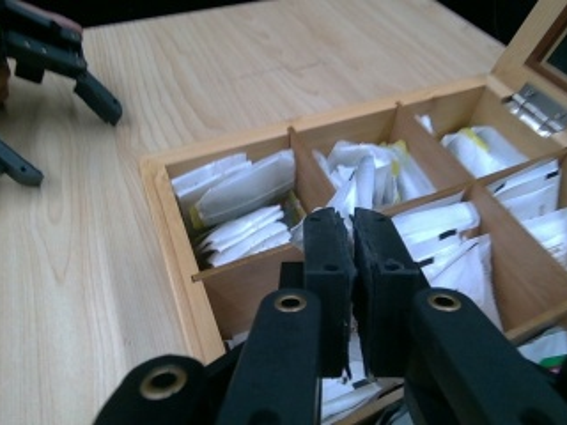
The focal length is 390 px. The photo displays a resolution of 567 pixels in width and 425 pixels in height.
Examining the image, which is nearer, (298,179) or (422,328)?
(422,328)

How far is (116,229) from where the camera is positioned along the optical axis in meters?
0.262

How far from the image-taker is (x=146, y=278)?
23.8 cm

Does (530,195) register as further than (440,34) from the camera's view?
No

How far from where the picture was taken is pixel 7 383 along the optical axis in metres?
0.202

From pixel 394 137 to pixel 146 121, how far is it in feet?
0.690

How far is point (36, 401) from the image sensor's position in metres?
0.196

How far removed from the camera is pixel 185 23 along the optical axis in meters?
0.444

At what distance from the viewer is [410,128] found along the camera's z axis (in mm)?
222

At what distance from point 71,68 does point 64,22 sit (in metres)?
0.036

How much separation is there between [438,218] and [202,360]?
0.122 metres

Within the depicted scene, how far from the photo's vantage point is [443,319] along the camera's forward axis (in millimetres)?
61

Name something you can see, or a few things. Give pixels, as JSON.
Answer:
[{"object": "sachet", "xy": [344, 200]}]

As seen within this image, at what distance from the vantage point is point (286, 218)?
0.213m

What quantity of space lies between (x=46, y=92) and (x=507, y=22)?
60.32 inches

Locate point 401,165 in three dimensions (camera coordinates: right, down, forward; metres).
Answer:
(0.069, -0.027, 0.220)

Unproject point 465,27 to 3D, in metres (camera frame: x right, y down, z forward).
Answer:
(0.221, -0.226, 0.451)
